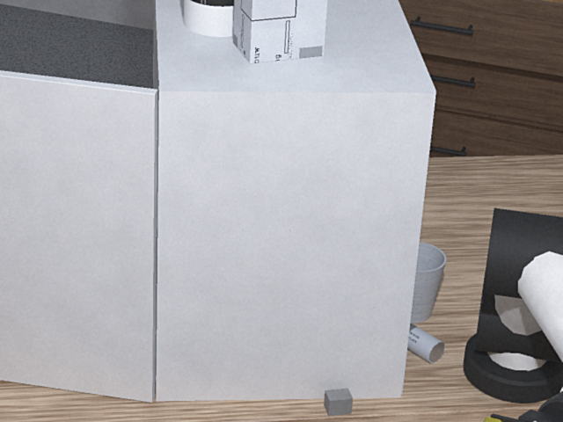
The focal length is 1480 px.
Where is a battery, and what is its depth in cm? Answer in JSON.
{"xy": [425, 345], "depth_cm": 200.8}
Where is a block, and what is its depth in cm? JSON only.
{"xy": [338, 402], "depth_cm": 189.9}
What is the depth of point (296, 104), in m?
1.722
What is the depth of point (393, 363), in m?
1.921
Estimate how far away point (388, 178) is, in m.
1.782
